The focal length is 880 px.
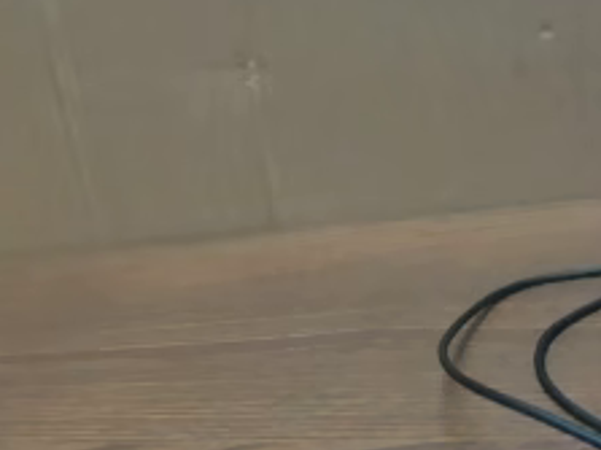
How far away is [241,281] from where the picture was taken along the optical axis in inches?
23.12

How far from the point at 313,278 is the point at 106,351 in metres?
0.141

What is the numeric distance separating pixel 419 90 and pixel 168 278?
21.3cm

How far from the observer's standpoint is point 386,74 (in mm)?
604

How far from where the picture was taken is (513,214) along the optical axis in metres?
0.612

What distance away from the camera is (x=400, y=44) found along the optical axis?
59.6 centimetres

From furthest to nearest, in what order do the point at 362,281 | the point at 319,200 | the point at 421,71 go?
1. the point at 319,200
2. the point at 421,71
3. the point at 362,281

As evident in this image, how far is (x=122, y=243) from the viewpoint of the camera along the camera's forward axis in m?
0.685

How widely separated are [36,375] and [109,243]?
0.191 meters

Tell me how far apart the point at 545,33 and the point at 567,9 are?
1.8cm

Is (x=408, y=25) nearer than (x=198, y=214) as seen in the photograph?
Yes

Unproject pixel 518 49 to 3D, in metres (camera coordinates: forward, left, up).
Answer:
(0.586, -0.135, 0.110)

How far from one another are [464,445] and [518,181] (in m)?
0.263

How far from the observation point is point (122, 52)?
2.061 ft

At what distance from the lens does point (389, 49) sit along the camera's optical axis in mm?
598

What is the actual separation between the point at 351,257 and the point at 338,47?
141 mm

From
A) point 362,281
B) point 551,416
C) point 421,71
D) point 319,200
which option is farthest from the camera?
point 319,200

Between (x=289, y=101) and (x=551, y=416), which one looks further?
(x=289, y=101)

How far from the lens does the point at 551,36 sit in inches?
22.79

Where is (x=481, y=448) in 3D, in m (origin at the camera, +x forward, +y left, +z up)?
(0.396, -0.078, -0.099)

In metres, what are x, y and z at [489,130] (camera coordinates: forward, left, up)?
(0.608, -0.122, 0.062)

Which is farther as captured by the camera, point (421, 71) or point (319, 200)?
point (319, 200)

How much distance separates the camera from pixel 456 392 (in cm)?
43.7
